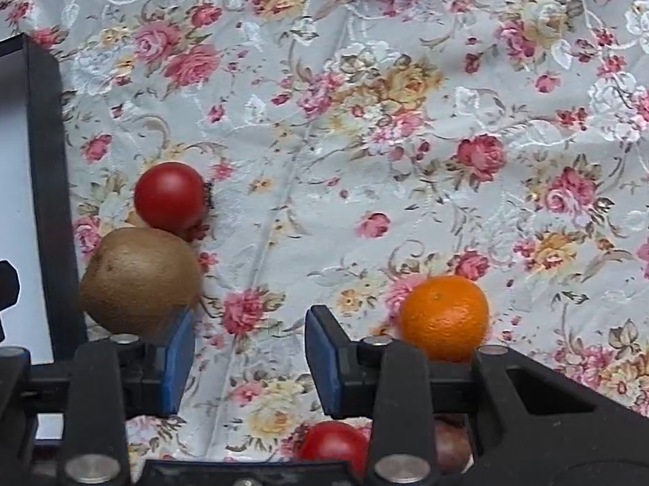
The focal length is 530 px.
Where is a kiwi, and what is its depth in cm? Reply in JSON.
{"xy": [139, 280], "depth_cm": 22.0}
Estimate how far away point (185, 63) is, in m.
0.280
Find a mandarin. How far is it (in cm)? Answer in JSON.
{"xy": [444, 317], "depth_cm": 19.9}
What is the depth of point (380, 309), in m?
0.236
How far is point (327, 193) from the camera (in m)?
0.252
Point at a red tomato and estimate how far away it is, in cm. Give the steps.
Pixel: (170, 195)
Edges: (136, 183), (207, 210)
Size in the image = sqrt((207 - 136)^2 + (210 - 183)^2) = 76 px
True size ≈ 3.6 cm
Distance from the camera = focal length * true size / size in the image = 530 * 3.6 / 76 = 25.1 cm
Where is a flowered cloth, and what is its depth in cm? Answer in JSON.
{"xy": [555, 121], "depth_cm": 23.6}
